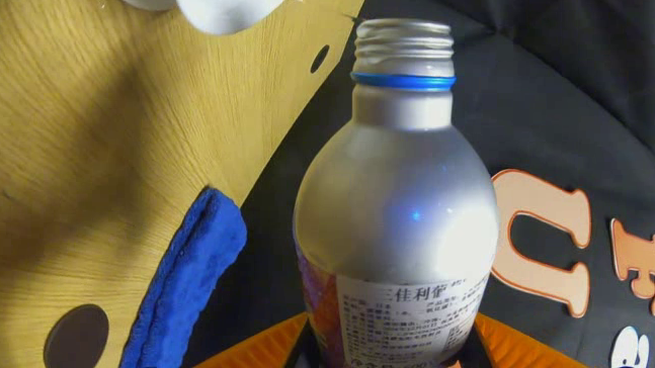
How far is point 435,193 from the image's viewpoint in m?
0.073

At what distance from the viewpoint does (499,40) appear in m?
0.589

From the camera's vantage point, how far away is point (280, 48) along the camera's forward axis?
0.297 m

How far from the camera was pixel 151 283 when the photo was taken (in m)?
0.258

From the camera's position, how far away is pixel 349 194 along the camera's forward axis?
0.078 m

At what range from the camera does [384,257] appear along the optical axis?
0.073 meters

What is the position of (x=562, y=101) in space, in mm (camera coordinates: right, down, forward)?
(521, -213, 568)

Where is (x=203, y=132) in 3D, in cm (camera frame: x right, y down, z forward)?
(-10.2, -4.5, 24.8)

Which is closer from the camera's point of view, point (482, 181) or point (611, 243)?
point (482, 181)

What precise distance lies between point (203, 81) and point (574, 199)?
0.676 meters

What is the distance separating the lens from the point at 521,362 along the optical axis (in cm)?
7.9

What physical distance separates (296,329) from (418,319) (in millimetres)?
66

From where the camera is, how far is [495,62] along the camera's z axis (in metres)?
0.577

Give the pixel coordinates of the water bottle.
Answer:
(396, 226)

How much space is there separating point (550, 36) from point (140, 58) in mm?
828

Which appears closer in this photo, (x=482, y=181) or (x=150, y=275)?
(x=482, y=181)

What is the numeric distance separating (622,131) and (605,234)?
1.159 feet

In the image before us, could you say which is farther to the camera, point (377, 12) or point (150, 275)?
point (377, 12)
